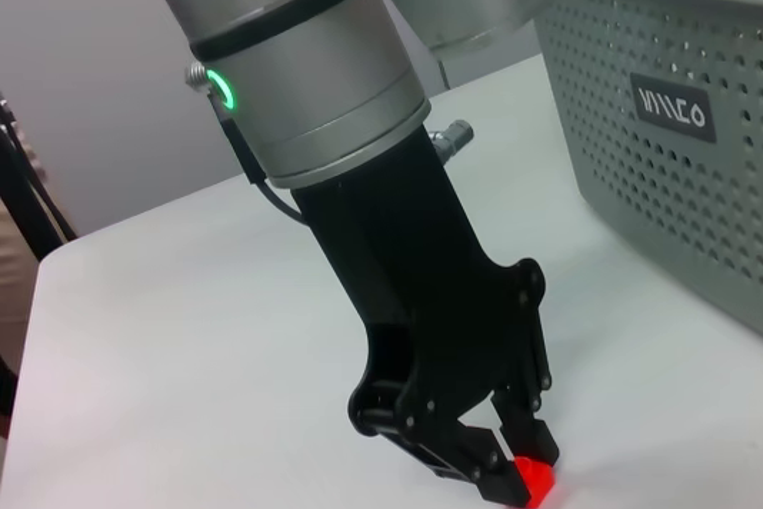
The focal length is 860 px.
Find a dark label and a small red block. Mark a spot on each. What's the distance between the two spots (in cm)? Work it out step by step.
Dark label: pixel (677, 107), depth ≈ 34.6 cm
Small red block: pixel (537, 475), depth ≈ 33.0 cm
Difference across the image ≈ 15.3 cm
Depth difference = 34.6 - 33.0 = 1.6 cm
Straight-line distance = √(difference across the image² + depth difference²) = √(15.3² + 1.6²) = 15.4 cm
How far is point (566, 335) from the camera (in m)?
0.414
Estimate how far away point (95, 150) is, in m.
0.830
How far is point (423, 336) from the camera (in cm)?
26.5
